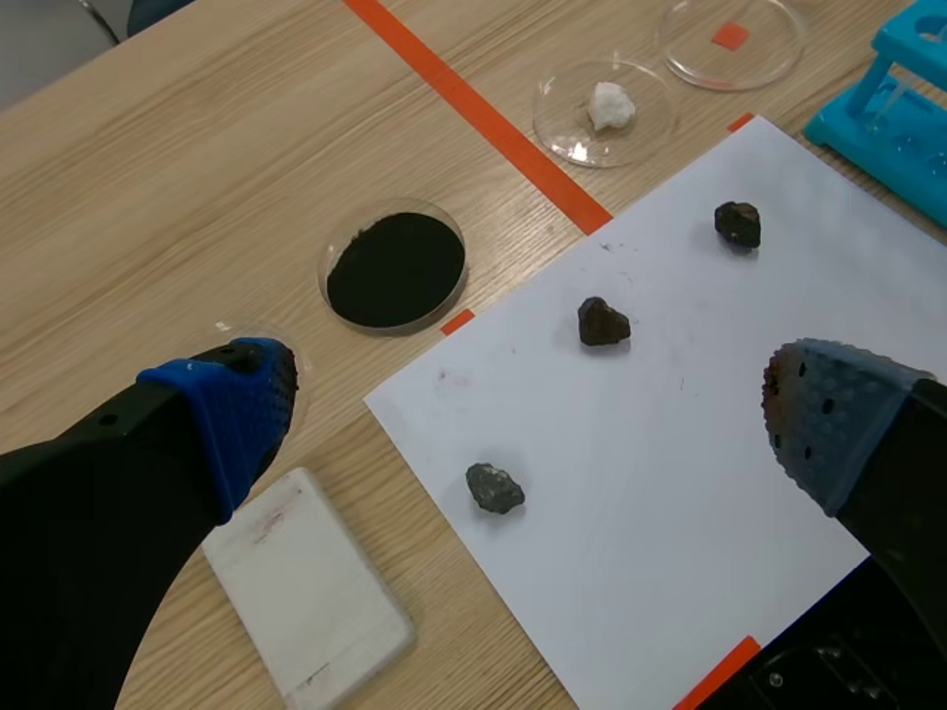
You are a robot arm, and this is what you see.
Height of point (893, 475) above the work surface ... 205 millimetres.
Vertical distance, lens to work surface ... 291 millimetres.
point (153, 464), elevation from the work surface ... 221 millimetres.
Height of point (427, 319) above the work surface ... 0 millimetres.
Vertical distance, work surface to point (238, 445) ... 205 millimetres.
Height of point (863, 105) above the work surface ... 25 millimetres.
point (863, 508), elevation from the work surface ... 197 millimetres.
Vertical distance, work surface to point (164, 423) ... 221 millimetres.
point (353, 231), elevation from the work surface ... 0 millimetres.
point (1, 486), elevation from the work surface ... 240 millimetres.
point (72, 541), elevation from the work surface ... 230 millimetres.
